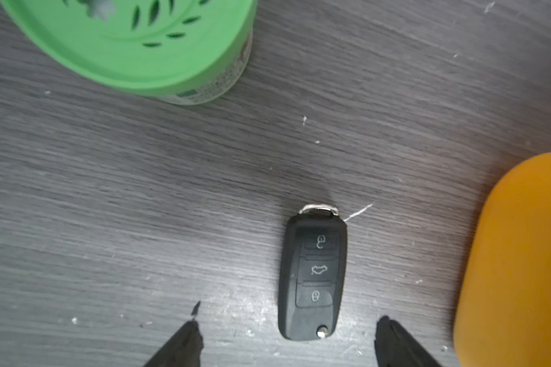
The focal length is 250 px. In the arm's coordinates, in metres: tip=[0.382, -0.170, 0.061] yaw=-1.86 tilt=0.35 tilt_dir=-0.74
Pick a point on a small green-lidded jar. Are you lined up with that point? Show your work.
Small green-lidded jar: pixel (156, 40)
Spot straight below the gripper: (274, 287)
Error right in the image ≈ -0.037 m
Error up in the image ≈ 0.093 m
Image right, in the arm's axes = (cos(yaw), sin(yaw)) = (cos(-1.86), sin(-1.86)) = (-0.285, -0.958)
Image up, in the arm's axes = (-sin(yaw), cos(yaw)) = (0.958, -0.285)
Move = error right × image right + error up × image up = -0.037 × (-0.285, -0.958) + 0.093 × (0.958, -0.285) = (0.100, 0.009) m
New position = tip + move = (0.382, -0.170) + (0.100, 0.009) = (0.482, -0.161) m
Length of the move = √(0.100² + 0.009²) = 0.100 m
Lined up (within 0.02 m)? 0.100 ≥ 0.02, so no
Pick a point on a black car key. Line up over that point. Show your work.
Black car key: pixel (313, 264)
Spot straight below the gripper: (274, 287)
Error right in the image ≈ 0.019 m
Error up in the image ≈ 0.014 m
Image right, in the arm's axes = (cos(yaw), sin(yaw)) = (cos(-1.86), sin(-1.86)) = (-0.285, -0.958)
Image up, in the arm's axes = (-sin(yaw), cos(yaw)) = (0.958, -0.285)
Move = error right × image right + error up × image up = 0.019 × (-0.285, -0.958) + 0.014 × (0.958, -0.285) = (0.008, -0.022) m
New position = tip + move = (0.382, -0.170) + (0.008, -0.022) = (0.390, -0.192) m
Length of the move = √(0.008² + (-0.022)²) = 0.023 m
Lined up before the move (within 0.02 m)? 0.023 ≥ 0.02, so no
